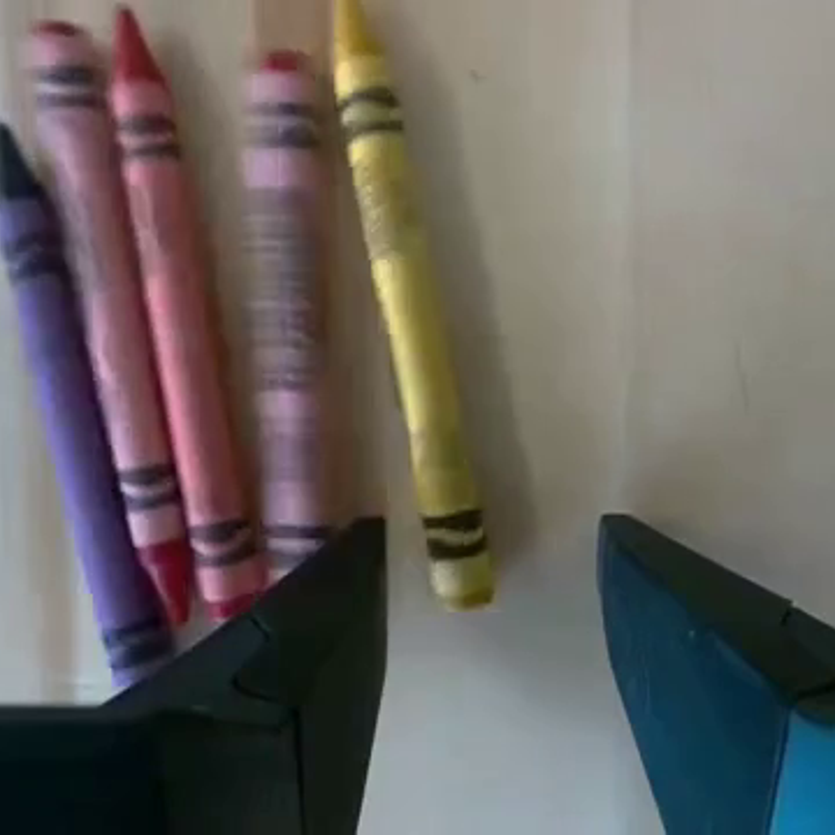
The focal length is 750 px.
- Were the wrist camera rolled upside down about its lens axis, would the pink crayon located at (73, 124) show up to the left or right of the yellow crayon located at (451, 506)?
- right
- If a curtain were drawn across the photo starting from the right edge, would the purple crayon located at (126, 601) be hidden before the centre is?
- no
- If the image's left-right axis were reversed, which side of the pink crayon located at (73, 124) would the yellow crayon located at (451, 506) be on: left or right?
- left
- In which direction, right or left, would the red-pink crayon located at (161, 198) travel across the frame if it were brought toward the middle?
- right
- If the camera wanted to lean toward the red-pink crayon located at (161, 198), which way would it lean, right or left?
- left
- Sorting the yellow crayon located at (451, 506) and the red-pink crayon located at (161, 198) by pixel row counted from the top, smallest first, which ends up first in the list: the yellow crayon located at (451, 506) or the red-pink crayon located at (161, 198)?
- the red-pink crayon
